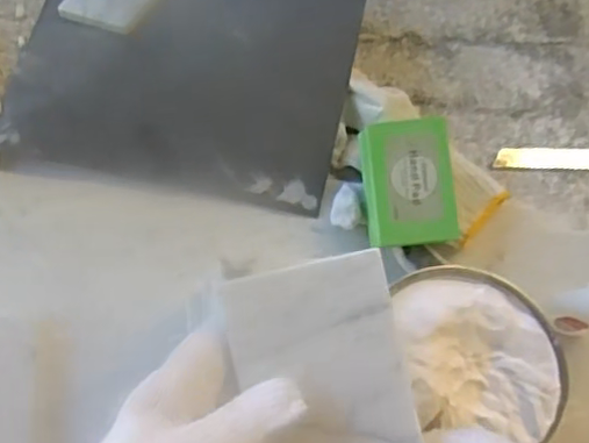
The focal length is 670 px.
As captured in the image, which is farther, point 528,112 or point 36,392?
point 528,112

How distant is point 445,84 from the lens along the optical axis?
2.087 feet

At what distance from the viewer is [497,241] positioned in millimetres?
598

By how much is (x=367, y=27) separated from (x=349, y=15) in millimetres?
67

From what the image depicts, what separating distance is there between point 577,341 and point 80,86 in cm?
43.9

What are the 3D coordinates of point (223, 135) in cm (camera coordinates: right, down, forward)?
(-5.8, -6.8, 54.1)

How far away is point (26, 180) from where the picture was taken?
52.1cm

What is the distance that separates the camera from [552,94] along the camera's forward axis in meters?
0.65

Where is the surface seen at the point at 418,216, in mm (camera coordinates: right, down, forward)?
(89, -2, 537)

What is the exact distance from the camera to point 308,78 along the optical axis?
0.56 m

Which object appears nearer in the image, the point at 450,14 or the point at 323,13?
the point at 323,13

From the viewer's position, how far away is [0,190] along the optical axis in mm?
517

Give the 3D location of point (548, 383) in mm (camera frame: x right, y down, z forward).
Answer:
(178, 118, 523)

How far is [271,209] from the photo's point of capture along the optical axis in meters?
0.55

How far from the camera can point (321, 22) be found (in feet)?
1.87

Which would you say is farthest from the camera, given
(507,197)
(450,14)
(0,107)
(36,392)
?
(450,14)

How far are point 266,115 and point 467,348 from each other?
0.768 feet

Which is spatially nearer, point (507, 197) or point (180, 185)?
point (180, 185)

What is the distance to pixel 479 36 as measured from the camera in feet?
2.16

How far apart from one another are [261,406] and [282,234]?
26.1 cm

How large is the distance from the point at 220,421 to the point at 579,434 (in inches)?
14.98

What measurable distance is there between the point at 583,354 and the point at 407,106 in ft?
0.78

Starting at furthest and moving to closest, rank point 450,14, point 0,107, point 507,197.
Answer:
1. point 450,14
2. point 507,197
3. point 0,107
